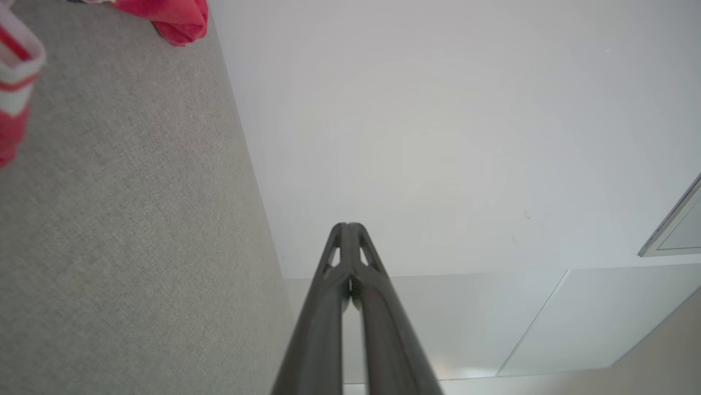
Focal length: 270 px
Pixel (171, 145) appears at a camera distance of 8.7 in.
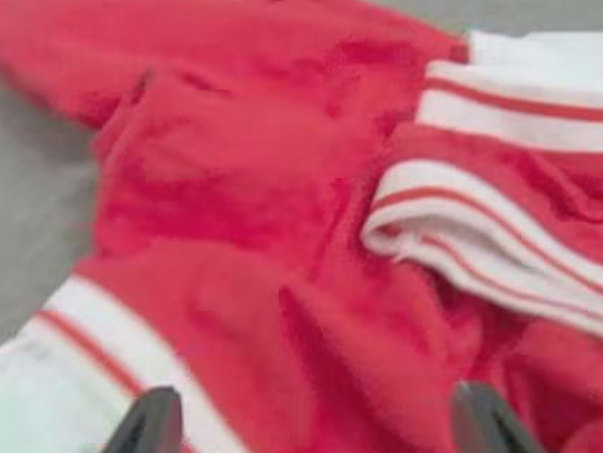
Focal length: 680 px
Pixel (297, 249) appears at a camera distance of 8.3 in.
